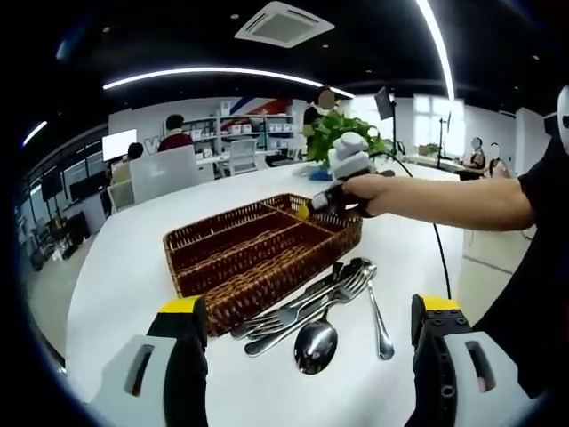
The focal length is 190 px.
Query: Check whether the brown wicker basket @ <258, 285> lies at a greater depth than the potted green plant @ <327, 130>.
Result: no
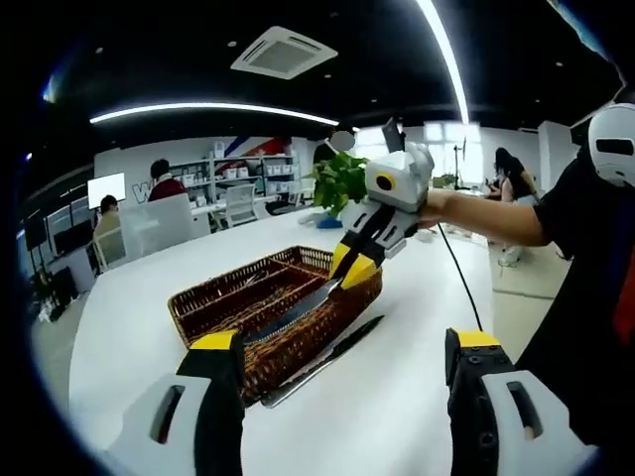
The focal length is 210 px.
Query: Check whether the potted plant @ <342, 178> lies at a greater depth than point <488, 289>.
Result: yes
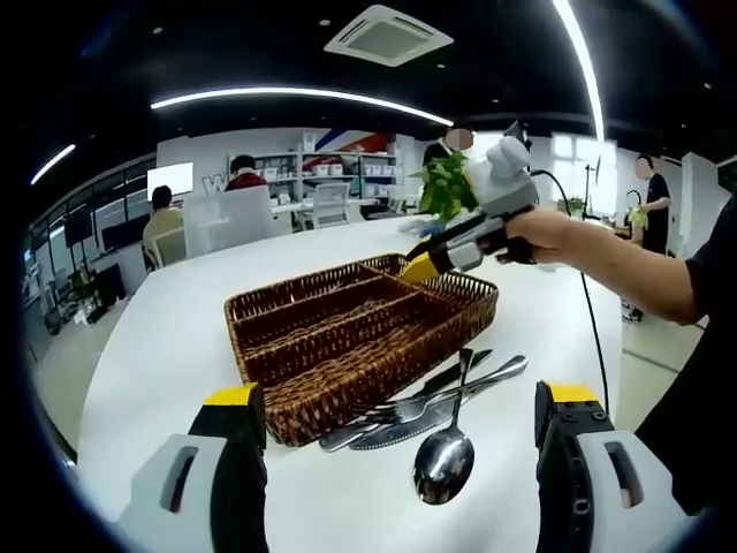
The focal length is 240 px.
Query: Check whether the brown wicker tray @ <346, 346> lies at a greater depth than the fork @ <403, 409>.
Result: yes
